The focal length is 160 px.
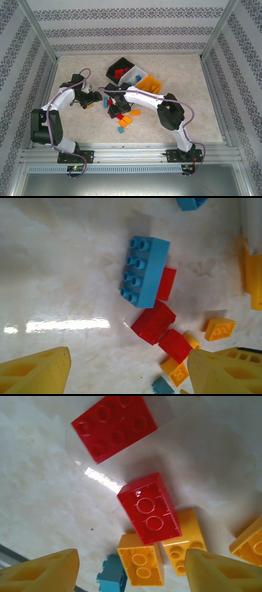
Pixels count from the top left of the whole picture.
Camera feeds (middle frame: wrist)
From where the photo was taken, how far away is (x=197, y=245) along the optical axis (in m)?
0.201

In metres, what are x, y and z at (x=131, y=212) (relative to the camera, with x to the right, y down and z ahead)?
(0.003, -0.078, 0.146)

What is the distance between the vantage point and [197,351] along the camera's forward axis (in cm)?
8.5

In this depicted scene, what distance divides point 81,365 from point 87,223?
0.485ft

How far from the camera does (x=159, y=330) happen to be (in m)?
0.193

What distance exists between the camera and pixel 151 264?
0.457 feet

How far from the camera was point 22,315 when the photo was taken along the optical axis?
13.3 cm

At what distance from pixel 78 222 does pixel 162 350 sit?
0.205 metres

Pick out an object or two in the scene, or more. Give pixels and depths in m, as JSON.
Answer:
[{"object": "long light-blue plastic brick", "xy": [144, 271], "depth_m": 0.140}]

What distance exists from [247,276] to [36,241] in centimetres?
31.2

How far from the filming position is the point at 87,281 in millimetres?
150

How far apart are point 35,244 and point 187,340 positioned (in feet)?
0.776

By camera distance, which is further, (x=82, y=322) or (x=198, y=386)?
(x=82, y=322)

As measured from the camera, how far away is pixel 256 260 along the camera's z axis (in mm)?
220

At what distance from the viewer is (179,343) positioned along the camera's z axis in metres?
0.221

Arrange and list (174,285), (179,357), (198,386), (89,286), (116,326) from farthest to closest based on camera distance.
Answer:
(179,357), (174,285), (116,326), (89,286), (198,386)

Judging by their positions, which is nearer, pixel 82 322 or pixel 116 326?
pixel 82 322

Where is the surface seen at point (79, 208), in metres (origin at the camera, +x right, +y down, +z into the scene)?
(-0.038, -0.070, 0.125)
